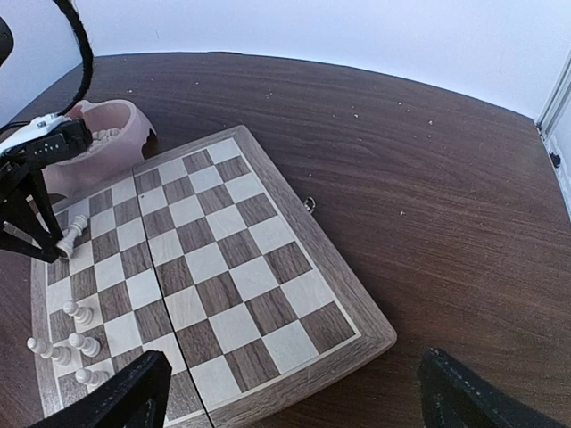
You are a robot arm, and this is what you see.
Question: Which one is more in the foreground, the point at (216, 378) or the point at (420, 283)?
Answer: Looking at the point at (216, 378) and the point at (420, 283), what sits nearer the lens is the point at (216, 378).

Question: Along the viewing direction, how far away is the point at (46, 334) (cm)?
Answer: The point at (46, 334) sits 19.2 cm from the camera.

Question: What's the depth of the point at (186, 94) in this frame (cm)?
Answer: Relative to the camera, the point at (186, 94) sits at a depth of 45.9 cm.

